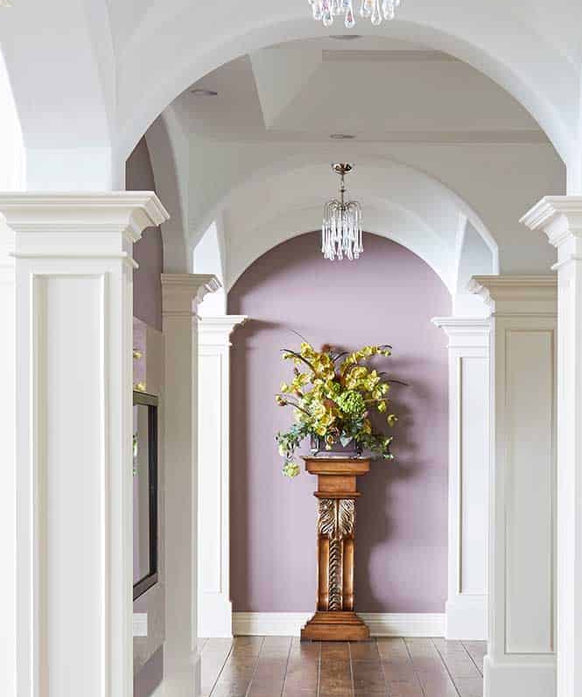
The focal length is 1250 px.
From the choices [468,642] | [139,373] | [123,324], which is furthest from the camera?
[468,642]

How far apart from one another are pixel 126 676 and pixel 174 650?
2217 mm

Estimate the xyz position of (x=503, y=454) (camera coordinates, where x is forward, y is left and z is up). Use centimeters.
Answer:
(639, -110, -54)

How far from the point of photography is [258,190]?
8578 mm

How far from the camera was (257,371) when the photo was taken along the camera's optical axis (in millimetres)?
9660

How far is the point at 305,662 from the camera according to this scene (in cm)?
806

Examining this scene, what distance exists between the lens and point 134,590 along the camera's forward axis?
5463 mm

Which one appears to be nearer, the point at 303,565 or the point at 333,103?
the point at 333,103

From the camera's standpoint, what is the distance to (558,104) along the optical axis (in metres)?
4.30

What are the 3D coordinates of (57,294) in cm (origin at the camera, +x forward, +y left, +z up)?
(428, 78, 18)

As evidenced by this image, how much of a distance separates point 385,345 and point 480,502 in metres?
1.46

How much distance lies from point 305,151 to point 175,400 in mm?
1481

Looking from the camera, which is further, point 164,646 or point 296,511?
point 296,511

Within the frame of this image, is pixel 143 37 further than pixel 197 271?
No

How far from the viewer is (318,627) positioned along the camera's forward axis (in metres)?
8.99

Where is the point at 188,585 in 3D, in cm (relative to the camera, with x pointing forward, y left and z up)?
(643, 53, -122)

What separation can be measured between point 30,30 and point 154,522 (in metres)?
3.02

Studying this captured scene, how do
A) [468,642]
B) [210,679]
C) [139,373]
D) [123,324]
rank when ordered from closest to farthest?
[123,324] → [139,373] → [210,679] → [468,642]

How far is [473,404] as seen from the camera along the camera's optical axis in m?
9.25

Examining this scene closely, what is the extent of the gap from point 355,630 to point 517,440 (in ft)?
10.1

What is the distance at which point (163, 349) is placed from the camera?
6535 mm

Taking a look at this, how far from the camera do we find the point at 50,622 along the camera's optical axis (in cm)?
422

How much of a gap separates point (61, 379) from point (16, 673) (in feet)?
3.30
